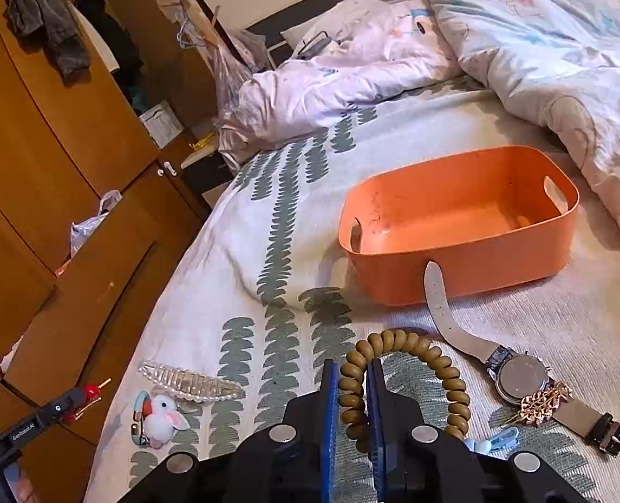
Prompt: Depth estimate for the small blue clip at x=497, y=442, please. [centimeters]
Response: about 14.8 cm

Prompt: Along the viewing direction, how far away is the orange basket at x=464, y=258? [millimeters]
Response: about 212 mm

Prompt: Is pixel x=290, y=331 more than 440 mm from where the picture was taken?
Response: nope

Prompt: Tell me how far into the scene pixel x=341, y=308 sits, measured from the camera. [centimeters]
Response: about 31.1 cm

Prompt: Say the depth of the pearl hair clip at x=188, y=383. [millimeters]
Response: about 308 mm

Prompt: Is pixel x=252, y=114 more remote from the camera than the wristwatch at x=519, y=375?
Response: yep

